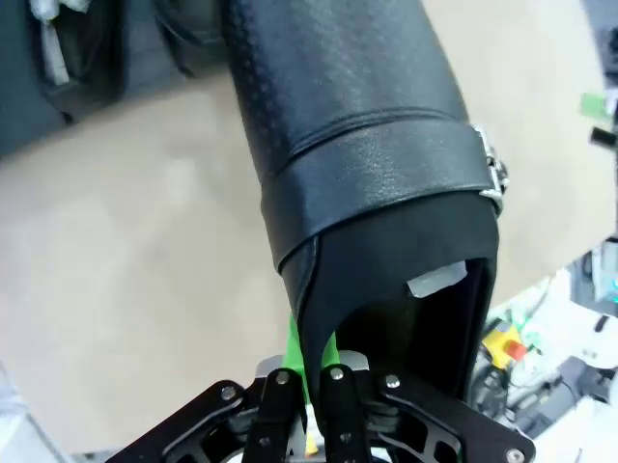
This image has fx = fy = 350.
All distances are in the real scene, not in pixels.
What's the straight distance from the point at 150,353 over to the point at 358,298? Around 0.369 metres.
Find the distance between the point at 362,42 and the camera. Close to 0.098 metres.
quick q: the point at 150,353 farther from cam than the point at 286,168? yes
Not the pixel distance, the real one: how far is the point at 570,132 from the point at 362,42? Best guess: 0.642 metres.
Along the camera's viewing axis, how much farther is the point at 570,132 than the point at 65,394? 0.167 metres.
